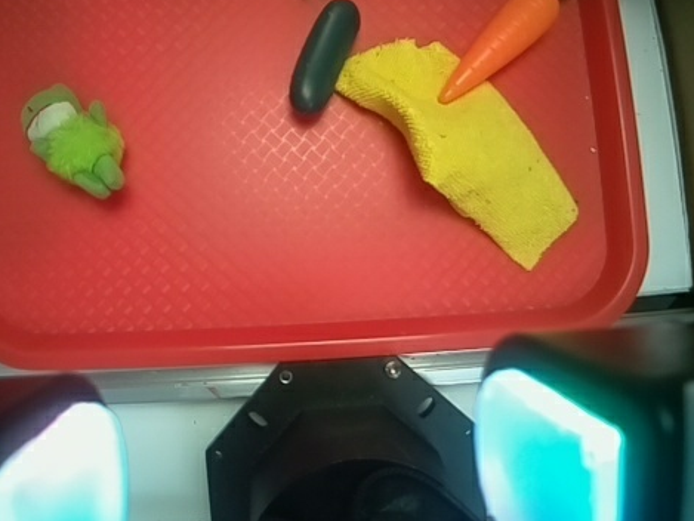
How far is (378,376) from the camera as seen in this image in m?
0.277

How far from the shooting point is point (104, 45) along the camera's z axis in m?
0.279

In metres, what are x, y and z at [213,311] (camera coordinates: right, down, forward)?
(-0.078, 0.031, 0.286)

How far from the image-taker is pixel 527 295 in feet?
0.999

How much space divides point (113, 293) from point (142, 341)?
0.034 metres

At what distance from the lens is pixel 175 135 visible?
0.283 metres

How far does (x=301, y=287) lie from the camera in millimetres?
291

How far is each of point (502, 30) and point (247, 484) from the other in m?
0.292

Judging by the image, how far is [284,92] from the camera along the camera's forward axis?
28.9cm

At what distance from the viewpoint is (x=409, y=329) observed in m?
0.288

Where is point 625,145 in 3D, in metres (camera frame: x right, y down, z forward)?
(0.168, -0.068, 0.295)

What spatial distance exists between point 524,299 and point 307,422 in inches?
5.89

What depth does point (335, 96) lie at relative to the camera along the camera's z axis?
0.958 ft

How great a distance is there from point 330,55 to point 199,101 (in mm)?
84

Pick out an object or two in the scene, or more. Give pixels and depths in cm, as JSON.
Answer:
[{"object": "carrot", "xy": [508, 30], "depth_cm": 28.0}, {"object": "green plush toy", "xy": [76, 139], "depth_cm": 25.2}, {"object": "dark green toy cucumber", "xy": [324, 55], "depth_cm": 27.0}, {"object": "yellow cloth", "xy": [477, 151], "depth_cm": 26.4}]
